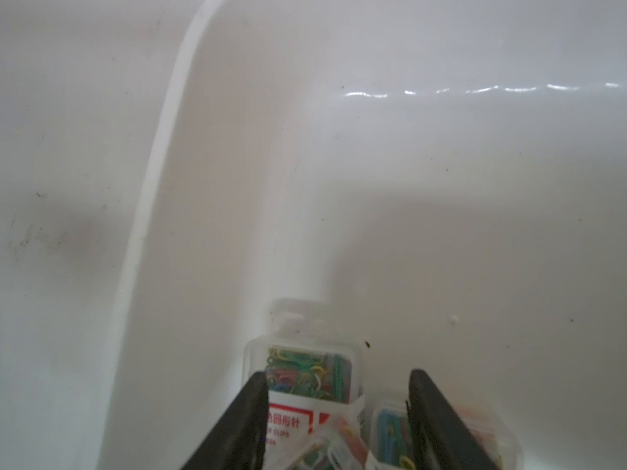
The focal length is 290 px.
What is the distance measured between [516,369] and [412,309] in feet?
0.149

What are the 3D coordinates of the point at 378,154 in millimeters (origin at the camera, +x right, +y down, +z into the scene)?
(33, -38, 143)

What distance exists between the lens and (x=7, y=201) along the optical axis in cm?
23.9

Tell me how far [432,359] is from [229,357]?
101 mm

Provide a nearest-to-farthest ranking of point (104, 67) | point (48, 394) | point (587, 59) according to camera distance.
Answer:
point (587, 59) < point (48, 394) < point (104, 67)

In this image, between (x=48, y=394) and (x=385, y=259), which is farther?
(x=48, y=394)

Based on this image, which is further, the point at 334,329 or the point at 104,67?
the point at 104,67

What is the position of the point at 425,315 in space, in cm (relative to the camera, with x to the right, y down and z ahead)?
(5.1, 3.4, 12.9)

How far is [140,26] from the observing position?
0.755ft

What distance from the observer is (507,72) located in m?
0.118

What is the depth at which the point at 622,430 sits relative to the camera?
0.102 meters

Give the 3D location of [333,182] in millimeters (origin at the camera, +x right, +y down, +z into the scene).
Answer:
(11, -26, 149)

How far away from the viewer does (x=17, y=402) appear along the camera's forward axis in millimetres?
201

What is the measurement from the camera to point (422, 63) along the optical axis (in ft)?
0.400

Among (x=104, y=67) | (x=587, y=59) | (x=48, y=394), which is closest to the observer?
(x=587, y=59)

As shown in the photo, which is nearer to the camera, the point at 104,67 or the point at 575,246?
the point at 575,246

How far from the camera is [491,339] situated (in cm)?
11.9

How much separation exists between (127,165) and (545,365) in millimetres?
258

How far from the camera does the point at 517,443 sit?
11.2 cm

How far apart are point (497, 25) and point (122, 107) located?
0.788 feet

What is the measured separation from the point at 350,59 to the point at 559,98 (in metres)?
0.093

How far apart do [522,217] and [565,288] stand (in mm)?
31

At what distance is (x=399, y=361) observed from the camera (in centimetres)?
13.0
